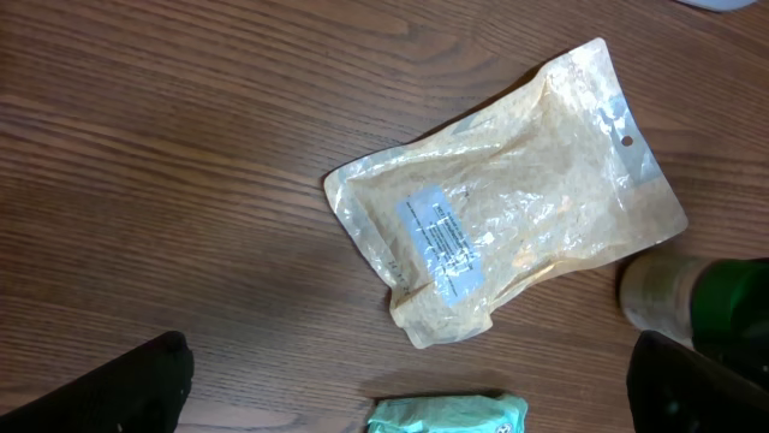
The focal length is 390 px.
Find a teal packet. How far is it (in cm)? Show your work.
Pixel: (476, 414)
Edge pixels: (373, 413), (525, 413)
Span in pixels = 525 - 373 = 152 px
Real span ~ 11.3 cm
Depth = focal length * real span / span in pixels = 390 * 11.3 / 152 = 29.0 cm
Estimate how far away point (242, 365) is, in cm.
26.1
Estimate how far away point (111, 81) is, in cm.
23.4
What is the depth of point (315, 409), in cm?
27.4
